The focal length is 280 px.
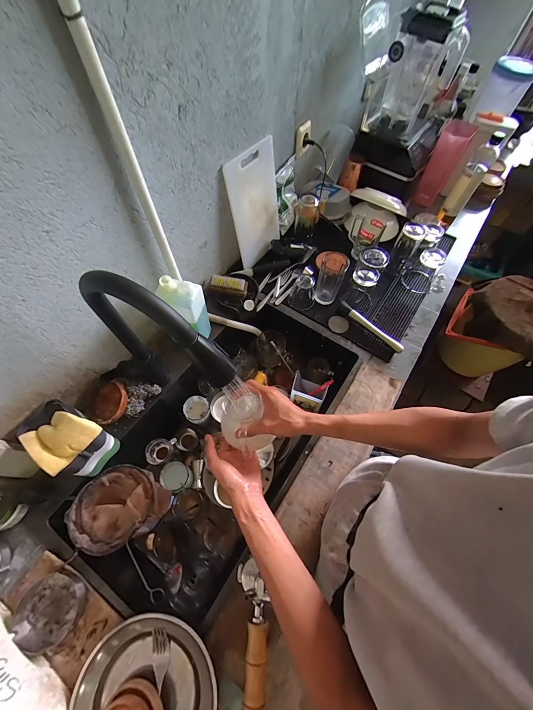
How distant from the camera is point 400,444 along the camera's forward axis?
0.496m

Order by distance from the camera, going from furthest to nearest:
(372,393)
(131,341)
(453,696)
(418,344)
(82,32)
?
1. (418,344)
2. (372,393)
3. (131,341)
4. (82,32)
5. (453,696)

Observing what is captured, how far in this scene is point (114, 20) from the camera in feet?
1.157

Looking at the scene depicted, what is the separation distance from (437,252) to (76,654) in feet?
3.946

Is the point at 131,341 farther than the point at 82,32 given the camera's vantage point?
Yes

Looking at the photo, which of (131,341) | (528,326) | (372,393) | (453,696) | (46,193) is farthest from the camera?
(528,326)

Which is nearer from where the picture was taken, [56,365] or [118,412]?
[56,365]

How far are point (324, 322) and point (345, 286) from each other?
0.222 meters

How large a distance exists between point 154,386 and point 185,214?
40.0 centimetres

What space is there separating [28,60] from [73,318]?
349mm

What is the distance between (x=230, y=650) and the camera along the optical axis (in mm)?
469

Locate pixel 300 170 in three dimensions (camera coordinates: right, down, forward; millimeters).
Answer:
(115, -631, 956)

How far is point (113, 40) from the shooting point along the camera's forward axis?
36.2 centimetres

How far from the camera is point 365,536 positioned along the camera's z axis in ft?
1.185

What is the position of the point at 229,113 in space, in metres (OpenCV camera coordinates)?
(-0.077, -0.507, 0.587)

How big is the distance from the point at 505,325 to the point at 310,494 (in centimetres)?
100.9

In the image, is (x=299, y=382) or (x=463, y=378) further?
(x=463, y=378)

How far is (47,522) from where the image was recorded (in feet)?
1.805

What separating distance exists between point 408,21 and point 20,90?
97.8 centimetres

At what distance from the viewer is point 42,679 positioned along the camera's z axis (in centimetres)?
42.6

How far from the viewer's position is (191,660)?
1.488ft

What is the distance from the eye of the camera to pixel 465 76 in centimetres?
109.2

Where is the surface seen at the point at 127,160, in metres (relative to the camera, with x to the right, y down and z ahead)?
(-0.215, -0.301, 0.433)
